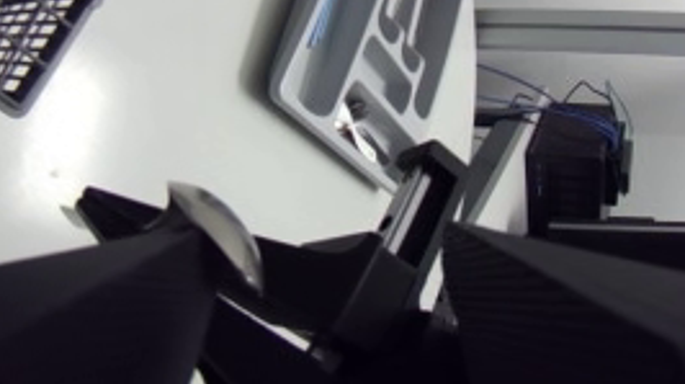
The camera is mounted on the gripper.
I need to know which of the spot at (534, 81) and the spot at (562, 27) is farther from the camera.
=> the spot at (534, 81)
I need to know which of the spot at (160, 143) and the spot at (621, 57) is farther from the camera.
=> the spot at (621, 57)
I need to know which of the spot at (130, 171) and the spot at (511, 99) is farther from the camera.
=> the spot at (511, 99)
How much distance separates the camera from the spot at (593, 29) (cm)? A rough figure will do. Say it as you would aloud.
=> eighty-nine centimetres
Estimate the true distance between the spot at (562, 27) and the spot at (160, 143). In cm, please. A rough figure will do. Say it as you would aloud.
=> seventy-six centimetres
